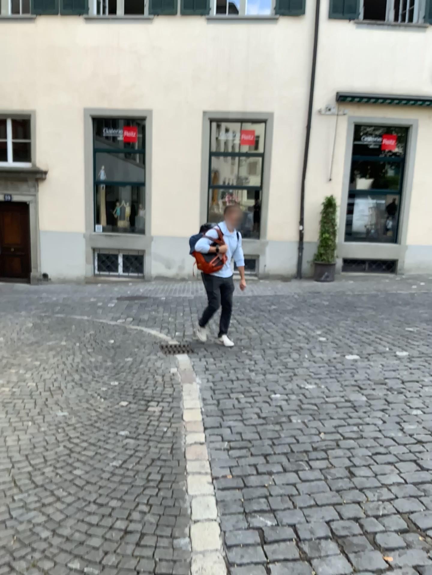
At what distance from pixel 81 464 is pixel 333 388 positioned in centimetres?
228

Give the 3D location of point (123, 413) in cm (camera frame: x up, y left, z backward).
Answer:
(-99, 72, -373)

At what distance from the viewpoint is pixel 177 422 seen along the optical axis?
11.7 ft

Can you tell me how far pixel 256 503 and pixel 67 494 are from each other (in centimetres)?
100

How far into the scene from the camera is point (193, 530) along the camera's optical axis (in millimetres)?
2271

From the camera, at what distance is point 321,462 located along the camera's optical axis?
2900mm

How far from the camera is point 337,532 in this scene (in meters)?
2.23

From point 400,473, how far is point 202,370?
242cm

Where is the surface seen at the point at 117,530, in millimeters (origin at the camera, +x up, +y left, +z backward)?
(-1149, 469, -2268)

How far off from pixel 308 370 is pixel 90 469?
256cm

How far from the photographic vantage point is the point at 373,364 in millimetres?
4906

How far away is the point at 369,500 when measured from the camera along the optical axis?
249cm

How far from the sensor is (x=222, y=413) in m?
3.75

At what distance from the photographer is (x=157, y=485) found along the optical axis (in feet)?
8.80

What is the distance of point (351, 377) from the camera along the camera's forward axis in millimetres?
4520

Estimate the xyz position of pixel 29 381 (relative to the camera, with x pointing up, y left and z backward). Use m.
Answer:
(-0.86, 1.69, -4.34)
